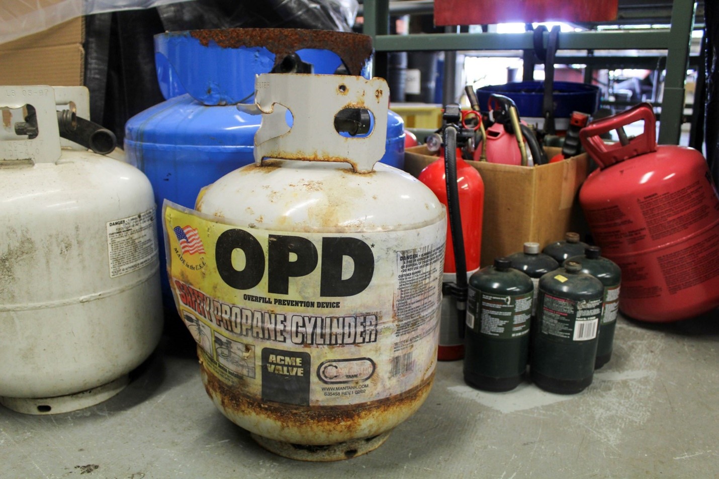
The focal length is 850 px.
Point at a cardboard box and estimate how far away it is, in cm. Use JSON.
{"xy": [523, 200], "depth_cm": 144.2}
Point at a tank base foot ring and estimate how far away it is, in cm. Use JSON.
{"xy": [322, 450], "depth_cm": 114.4}
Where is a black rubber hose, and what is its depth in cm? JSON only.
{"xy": [455, 225], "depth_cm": 132.5}
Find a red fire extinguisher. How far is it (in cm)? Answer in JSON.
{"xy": [469, 234], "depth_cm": 141.5}
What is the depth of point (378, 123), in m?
1.130
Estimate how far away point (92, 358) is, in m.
1.222
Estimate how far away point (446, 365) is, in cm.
142.1
